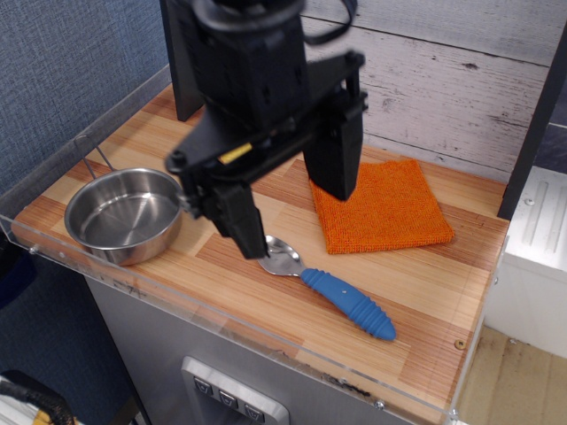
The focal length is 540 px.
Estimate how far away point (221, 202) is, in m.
0.214
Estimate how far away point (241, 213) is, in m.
0.222
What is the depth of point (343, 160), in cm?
25.1
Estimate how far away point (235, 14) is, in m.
0.184
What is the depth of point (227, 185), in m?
0.213
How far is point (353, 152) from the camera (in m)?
0.251
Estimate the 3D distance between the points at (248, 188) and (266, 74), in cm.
4.6
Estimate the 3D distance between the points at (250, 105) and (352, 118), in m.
0.054
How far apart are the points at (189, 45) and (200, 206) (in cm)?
6.6
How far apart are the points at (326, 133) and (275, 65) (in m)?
0.056
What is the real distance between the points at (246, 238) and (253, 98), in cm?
6.2
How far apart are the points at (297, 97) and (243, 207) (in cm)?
4.9
